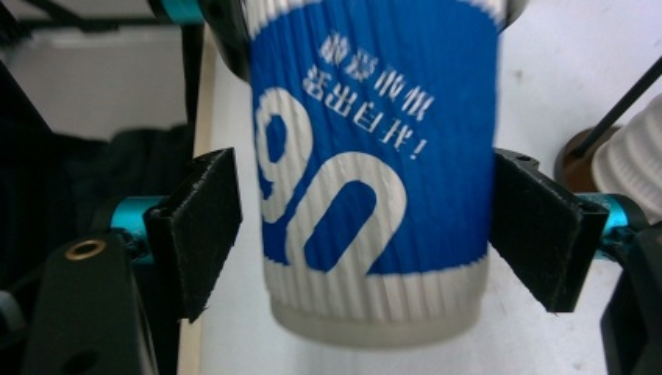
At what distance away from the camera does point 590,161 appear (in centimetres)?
22.7

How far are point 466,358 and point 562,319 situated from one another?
0.061 meters

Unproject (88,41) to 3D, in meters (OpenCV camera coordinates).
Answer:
(-0.971, -0.582, 1.347)

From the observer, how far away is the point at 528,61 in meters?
0.302

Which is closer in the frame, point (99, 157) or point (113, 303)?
point (113, 303)

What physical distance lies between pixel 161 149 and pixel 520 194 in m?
0.328

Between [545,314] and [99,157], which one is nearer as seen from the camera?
[545,314]

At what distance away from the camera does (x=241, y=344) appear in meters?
0.175

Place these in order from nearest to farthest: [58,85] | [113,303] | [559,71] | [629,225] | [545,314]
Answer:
[113,303] → [629,225] → [545,314] → [559,71] → [58,85]

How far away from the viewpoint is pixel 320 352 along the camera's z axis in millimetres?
174

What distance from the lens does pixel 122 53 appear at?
1312 mm

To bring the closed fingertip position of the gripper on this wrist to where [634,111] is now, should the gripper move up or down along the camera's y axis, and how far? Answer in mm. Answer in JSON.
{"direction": "up", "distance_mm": 67}

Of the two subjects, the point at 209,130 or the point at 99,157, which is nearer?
the point at 209,130

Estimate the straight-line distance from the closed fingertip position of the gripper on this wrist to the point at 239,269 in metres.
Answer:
0.112

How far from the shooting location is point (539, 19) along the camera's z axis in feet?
1.114

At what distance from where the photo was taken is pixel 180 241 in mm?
70

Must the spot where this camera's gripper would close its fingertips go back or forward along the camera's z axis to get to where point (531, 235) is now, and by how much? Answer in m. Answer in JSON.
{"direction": "back", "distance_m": 0.032}

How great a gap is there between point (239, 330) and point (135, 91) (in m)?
1.284

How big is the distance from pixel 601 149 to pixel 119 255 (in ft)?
0.886

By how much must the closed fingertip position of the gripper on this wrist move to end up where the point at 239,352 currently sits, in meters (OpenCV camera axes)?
(-0.056, 0.078, 0.061)

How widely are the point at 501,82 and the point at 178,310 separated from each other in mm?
301

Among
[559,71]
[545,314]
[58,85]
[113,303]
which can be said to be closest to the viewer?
[113,303]

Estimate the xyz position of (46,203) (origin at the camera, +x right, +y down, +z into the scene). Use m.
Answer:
(-0.225, 0.013, 0.266)

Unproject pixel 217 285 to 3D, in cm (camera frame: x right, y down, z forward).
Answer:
(-6.4, 5.5, 19.1)

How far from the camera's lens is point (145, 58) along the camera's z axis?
130.0 centimetres

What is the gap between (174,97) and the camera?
119.0 centimetres
